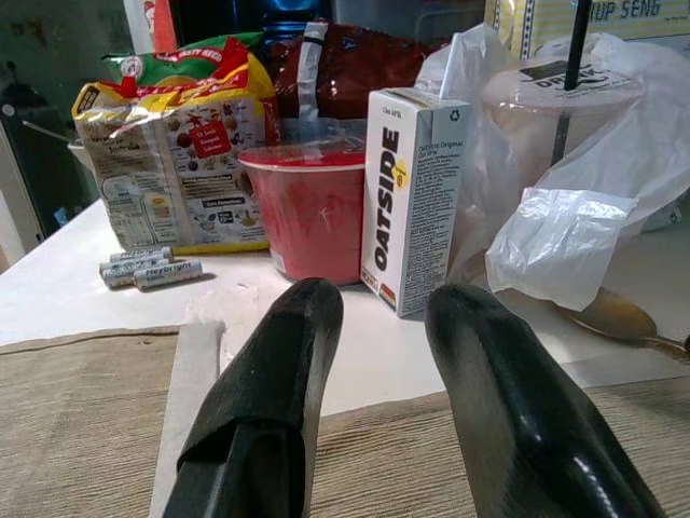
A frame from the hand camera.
Next, the distance between the printed snack bag and the tall white Oatside carton. Round it.
About 8 in.
Distance of the red plastic tub relative to the dark straw? Round it.
About 7 in.
What's the camera's distance to the red plastic tub? Round it.
About 11 in.
As seen in the photo, which lies farther from the camera: the printed snack bag or the tall white Oatside carton?
The printed snack bag.
